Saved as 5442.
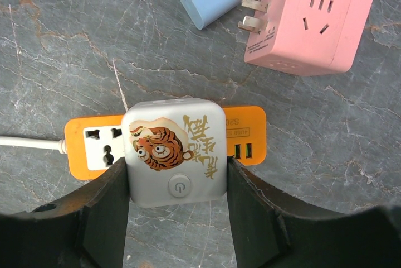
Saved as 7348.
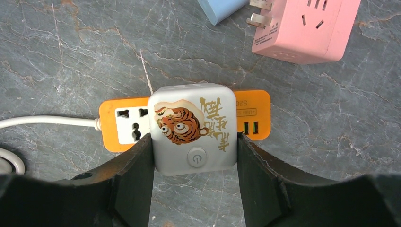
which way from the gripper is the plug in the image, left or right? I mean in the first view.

Right.

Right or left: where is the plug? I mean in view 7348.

Right.

